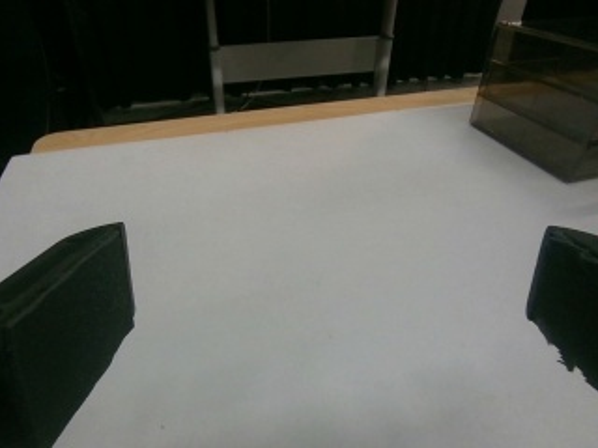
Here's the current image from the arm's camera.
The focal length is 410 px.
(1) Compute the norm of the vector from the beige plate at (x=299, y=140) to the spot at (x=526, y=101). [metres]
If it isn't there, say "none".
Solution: none
(2) From where this photo was taken, how far away is the spot at (x=219, y=368)? [metres]
Solution: Approx. 0.198 metres.
(3) Work out how far the box is from the camera's viewpoint. [metres]
If it isn't there, say "none".
Solution: Approx. 0.319 metres.
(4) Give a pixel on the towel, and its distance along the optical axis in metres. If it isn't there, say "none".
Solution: none
